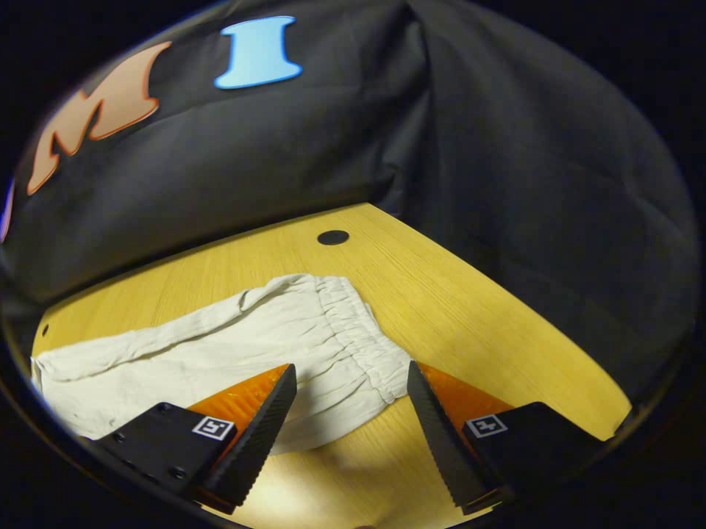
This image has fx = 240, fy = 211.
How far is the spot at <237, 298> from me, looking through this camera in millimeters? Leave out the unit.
237
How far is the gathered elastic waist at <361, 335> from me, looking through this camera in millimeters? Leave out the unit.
194
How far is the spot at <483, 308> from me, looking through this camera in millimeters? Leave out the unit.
234
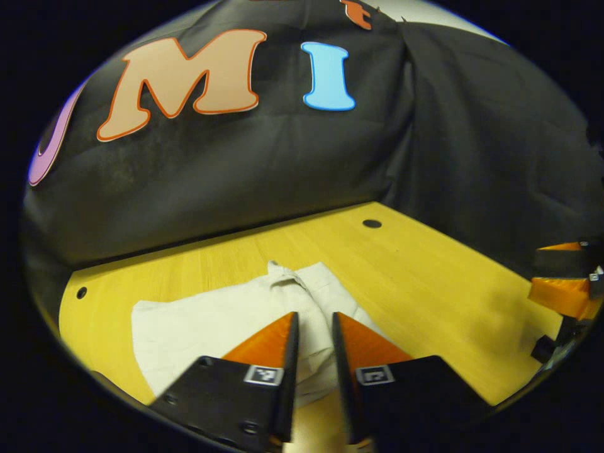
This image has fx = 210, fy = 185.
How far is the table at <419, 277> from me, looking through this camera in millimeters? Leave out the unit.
333
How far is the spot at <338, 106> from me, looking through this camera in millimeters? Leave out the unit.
418
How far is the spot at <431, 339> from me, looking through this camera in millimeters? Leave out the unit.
202
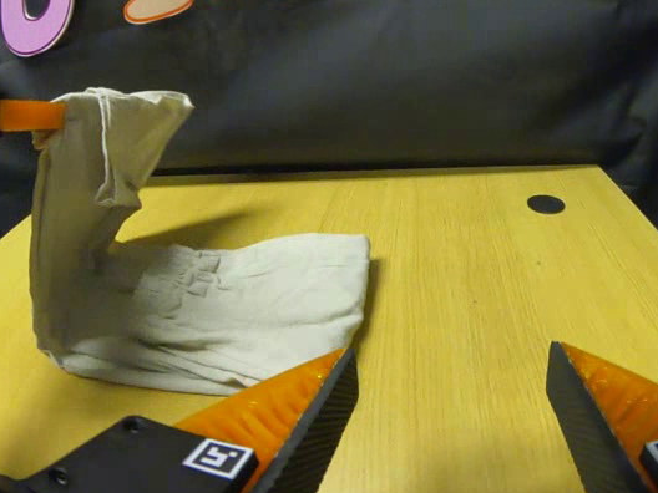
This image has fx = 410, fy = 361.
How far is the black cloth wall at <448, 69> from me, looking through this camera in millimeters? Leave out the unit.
509
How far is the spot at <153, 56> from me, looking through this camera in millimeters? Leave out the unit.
576
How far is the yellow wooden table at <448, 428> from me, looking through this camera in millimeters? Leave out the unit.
271
